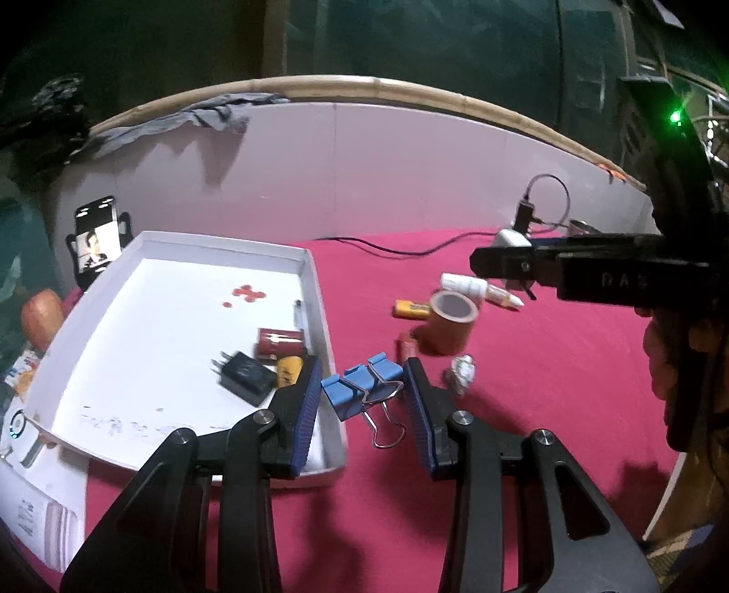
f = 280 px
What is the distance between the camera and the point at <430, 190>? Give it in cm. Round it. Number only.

52

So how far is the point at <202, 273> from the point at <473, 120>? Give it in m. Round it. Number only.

0.62

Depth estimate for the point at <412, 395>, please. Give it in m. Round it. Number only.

0.10

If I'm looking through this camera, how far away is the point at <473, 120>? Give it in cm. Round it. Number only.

50

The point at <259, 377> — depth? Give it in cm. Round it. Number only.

21

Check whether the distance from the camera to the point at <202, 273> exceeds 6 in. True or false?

true

